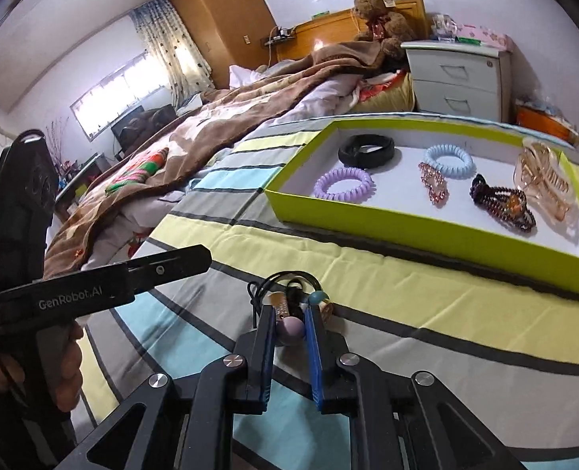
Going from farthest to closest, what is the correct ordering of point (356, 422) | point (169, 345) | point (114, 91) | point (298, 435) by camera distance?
1. point (114, 91)
2. point (169, 345)
3. point (298, 435)
4. point (356, 422)

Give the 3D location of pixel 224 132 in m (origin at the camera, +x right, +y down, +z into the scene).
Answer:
(-0.195, -0.316, 0.685)

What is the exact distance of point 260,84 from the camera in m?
1.214

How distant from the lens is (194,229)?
0.876 feet

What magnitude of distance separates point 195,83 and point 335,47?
77.37 inches

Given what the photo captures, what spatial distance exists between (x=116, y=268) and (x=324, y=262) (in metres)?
0.131

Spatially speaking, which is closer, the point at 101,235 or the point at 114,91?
the point at 101,235

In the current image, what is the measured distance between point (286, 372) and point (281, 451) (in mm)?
48

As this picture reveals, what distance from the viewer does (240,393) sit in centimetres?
6.3

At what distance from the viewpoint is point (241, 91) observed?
1331 millimetres

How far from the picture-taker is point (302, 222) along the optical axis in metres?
0.203

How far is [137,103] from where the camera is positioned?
198.3 cm

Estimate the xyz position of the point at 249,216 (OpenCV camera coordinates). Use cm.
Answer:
(-3.9, -1.8, 24.0)

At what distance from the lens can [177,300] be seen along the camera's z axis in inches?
7.66

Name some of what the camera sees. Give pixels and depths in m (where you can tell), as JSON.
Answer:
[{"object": "green tray", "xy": [409, 224], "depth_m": 0.135}, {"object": "purple coil tie", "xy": [344, 184]}, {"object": "blue coil tie", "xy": [449, 160]}, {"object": "beaded bracelet", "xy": [502, 200]}, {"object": "black band", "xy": [365, 149]}]

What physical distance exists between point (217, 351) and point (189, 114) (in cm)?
196.5

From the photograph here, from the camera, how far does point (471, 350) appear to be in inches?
3.63

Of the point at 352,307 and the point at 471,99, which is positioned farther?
the point at 471,99
